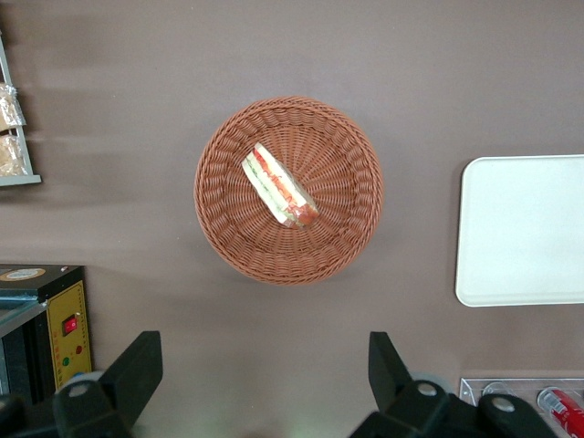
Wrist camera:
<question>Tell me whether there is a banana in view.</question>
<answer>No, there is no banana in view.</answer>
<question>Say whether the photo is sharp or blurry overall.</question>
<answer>The photo is sharp overall, with the main objects clearly in focus.</answer>
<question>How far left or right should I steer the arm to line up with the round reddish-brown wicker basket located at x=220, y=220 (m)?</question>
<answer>left: 0.11 m</answer>
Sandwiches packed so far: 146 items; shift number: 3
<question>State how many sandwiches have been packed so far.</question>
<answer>146 items</answer>
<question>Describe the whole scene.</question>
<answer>A round wicker basket holding a wrapped sandwich sits on a grey-brown surface, with a white tray to its right. On the left are a rack with clear-wrapped packages and a black and yellow machine with a red switch. Black gripper fingers reach in from the bottom edge, and a red can lies in a clear container at the bottom right.</answer>
